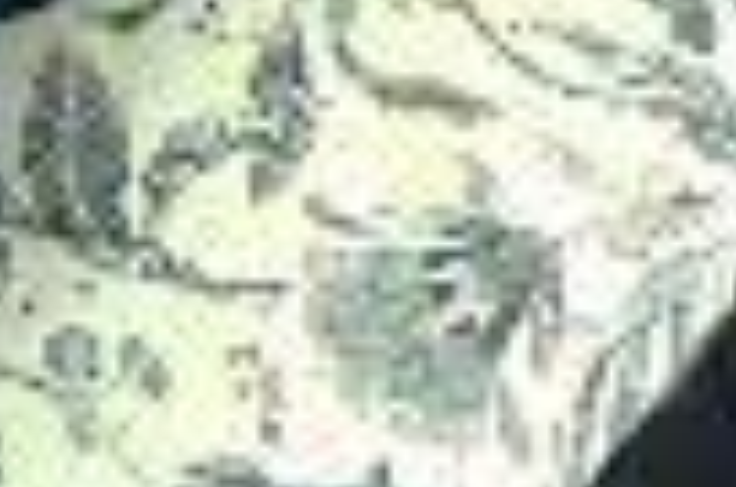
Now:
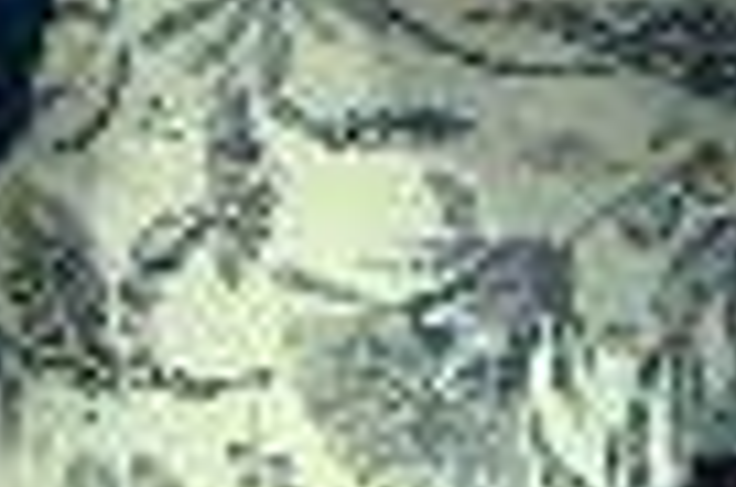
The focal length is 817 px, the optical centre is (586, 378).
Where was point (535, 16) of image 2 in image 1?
[579, 40]
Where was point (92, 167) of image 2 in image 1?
[136, 48]
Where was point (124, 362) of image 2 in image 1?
[132, 243]
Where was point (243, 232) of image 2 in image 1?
[277, 152]
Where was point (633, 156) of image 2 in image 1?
[627, 183]
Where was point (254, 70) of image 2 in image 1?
[317, 5]
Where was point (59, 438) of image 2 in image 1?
[47, 302]
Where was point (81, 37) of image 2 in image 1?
out of view
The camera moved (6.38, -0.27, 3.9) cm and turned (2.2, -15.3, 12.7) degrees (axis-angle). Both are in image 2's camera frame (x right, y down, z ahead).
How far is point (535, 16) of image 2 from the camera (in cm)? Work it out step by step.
Same point in image 1: (579, 40)
Lens distortion: too large to triangulate
Estimated depth ~ 25.1 cm
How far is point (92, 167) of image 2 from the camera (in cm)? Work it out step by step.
Same point in image 1: (136, 48)
Lens distortion: too large to triangulate
Estimated depth ~ 24.7 cm
